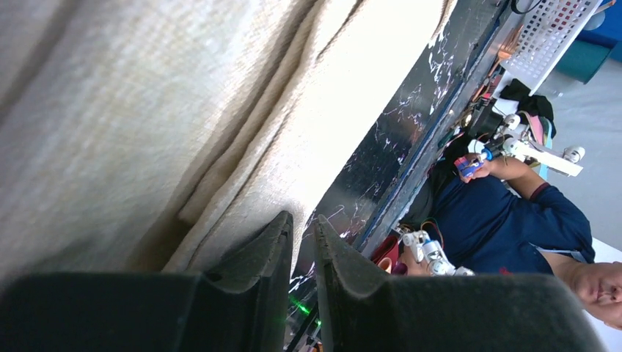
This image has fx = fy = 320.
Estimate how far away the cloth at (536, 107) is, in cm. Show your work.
True size ≈ 37.8 cm
Edges: (507, 85), (552, 120)
Size in pixels = √((552 - 507)² + (120 - 85)²) = 57 px
Depth = focal length · true size / size in pixels = 320 · 37.8 / 57 = 212.2 cm
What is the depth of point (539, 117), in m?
2.086
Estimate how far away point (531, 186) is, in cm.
113.5
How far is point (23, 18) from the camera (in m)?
0.041
